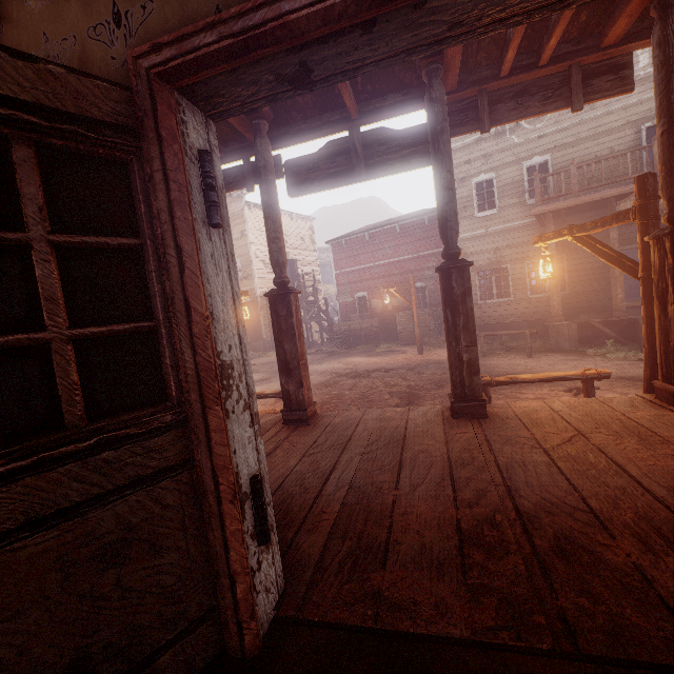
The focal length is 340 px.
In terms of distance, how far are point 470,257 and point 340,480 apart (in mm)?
14969

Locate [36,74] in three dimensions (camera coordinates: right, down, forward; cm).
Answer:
(-91, -80, 103)

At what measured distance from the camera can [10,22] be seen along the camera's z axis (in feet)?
4.72

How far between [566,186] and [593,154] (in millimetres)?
1281

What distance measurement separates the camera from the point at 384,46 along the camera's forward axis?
1.17 meters

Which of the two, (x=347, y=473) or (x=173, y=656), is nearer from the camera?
(x=173, y=656)

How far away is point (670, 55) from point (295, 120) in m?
3.76

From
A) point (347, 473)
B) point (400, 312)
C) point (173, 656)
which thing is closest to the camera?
point (173, 656)

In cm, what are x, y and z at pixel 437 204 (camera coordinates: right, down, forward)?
(107, -140, 358)

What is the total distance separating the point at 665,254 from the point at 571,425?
1811mm

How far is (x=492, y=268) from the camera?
49.0 ft

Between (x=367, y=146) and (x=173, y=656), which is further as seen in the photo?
(x=367, y=146)

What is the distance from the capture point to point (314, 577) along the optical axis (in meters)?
1.69

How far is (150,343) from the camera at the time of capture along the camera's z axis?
1.43 metres

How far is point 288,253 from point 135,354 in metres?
27.7

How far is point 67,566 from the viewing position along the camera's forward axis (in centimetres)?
103

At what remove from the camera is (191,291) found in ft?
4.04

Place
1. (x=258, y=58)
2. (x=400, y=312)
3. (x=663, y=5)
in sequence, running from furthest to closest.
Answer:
(x=400, y=312) → (x=663, y=5) → (x=258, y=58)

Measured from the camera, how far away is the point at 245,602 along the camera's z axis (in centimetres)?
133

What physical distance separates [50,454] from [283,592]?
1208 millimetres

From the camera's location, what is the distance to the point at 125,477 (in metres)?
1.15

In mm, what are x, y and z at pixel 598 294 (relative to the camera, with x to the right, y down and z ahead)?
(10083, -1643, 12984)
